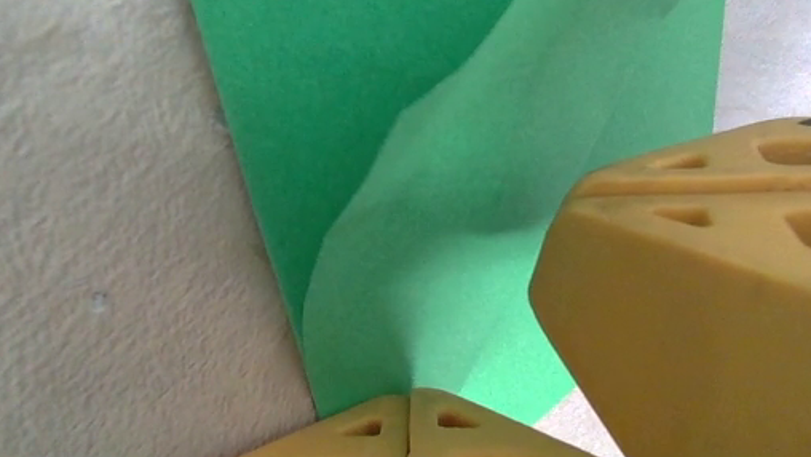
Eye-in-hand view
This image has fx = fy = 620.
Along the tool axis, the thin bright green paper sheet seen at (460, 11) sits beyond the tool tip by 7 millimetres.
